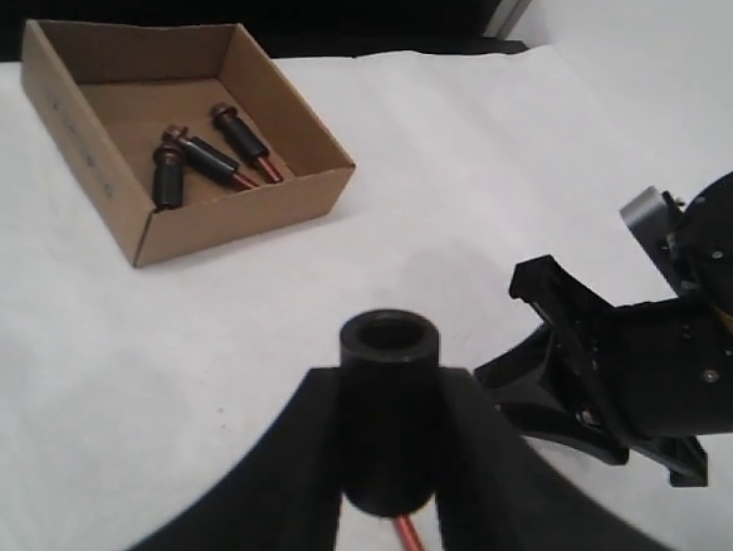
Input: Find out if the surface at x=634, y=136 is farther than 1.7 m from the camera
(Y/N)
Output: N
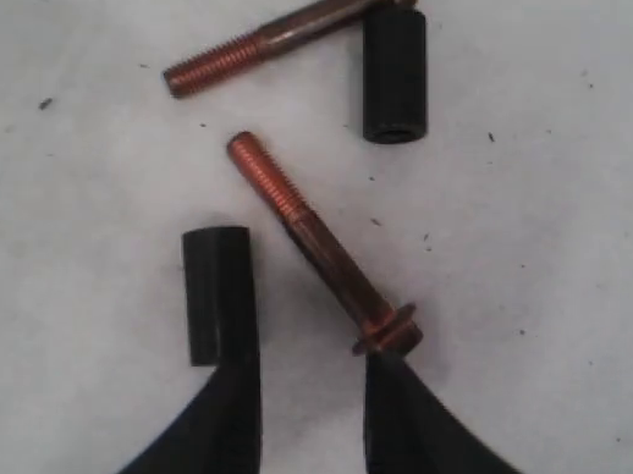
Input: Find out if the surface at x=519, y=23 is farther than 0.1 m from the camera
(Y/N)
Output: Y
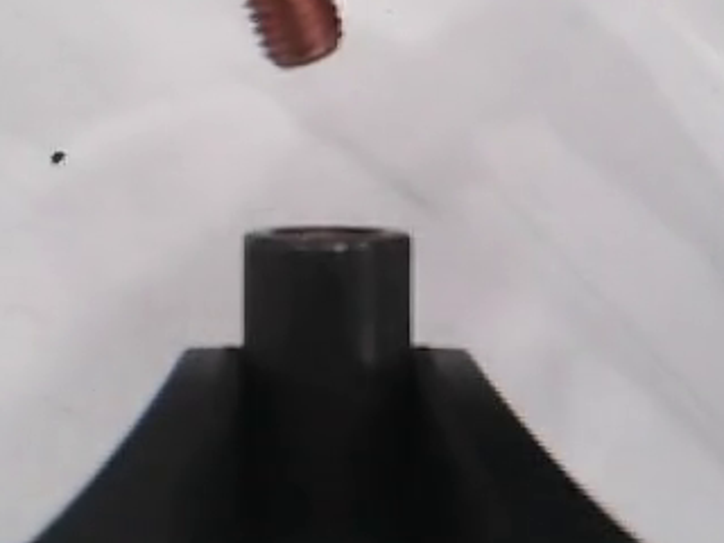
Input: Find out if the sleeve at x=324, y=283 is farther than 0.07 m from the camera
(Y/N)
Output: Y
